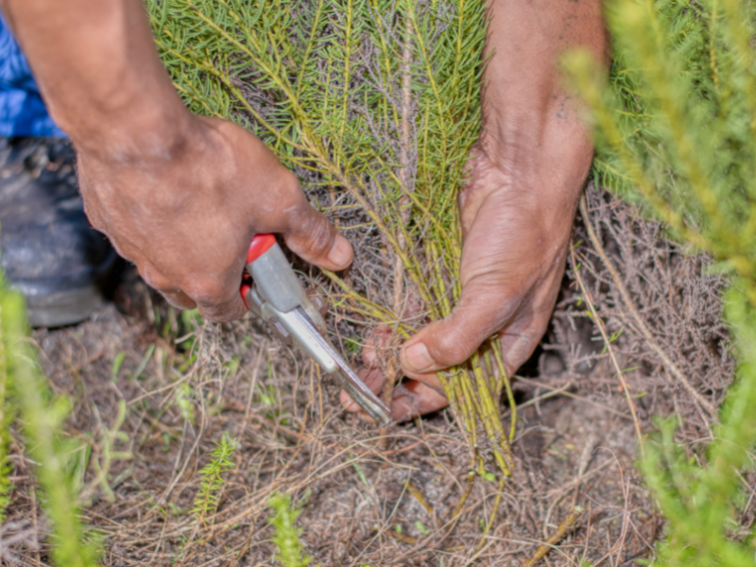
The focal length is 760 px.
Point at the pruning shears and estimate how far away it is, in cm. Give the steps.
Pixel: (300, 317)
Edges: (249, 249), (381, 423)
Span in the image = sqrt((381 - 249)^2 + (423 - 249)^2) = 218 px
Actual span ≈ 11.5 cm
Distance = focal length * actual span / span in the image = 760 * 11.5 / 218 = 40.1 cm
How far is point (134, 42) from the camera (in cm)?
32.0
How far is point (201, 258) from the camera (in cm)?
37.3
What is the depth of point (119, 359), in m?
0.583
